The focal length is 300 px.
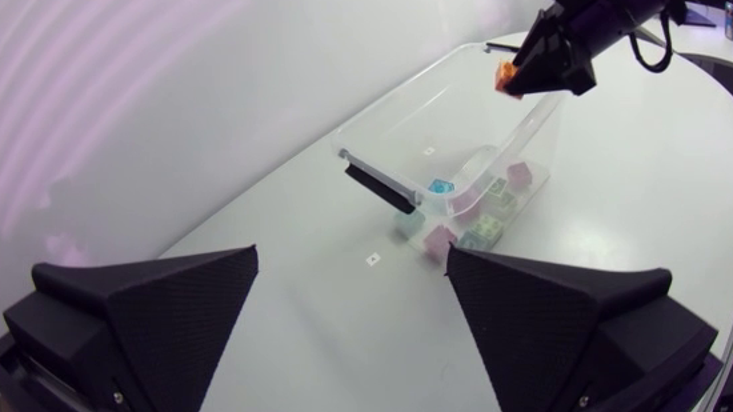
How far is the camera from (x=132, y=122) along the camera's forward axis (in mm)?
465

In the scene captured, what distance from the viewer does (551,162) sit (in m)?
0.389

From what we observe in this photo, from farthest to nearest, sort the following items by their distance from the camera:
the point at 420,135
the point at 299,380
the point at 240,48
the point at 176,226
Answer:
the point at 176,226, the point at 240,48, the point at 420,135, the point at 299,380

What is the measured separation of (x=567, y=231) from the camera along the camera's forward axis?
1.107 feet

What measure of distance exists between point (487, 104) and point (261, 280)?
0.473m

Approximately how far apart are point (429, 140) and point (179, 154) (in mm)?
513

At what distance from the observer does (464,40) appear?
81.2 cm

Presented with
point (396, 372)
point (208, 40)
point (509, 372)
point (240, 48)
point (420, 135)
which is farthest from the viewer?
point (240, 48)

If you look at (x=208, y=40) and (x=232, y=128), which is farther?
(x=232, y=128)

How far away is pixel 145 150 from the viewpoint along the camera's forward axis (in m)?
0.508

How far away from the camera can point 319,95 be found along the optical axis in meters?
0.667

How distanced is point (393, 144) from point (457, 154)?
13.9cm

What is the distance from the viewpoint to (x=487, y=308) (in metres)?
0.082

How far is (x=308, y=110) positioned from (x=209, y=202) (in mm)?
321

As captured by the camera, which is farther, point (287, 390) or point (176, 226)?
point (176, 226)

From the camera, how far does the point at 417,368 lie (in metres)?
0.302

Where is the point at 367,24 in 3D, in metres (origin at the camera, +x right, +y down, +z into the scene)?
(0.006, -0.435, 0.634)

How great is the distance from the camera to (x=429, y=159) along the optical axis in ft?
1.421

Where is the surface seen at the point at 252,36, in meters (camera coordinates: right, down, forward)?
(-0.234, -0.345, 0.519)

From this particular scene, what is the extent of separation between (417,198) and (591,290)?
19.5cm

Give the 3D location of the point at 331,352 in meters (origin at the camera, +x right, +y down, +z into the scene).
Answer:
(-0.042, 0.186, 0.348)

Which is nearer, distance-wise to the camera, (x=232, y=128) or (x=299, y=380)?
(x=299, y=380)

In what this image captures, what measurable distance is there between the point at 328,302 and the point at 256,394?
0.169 meters
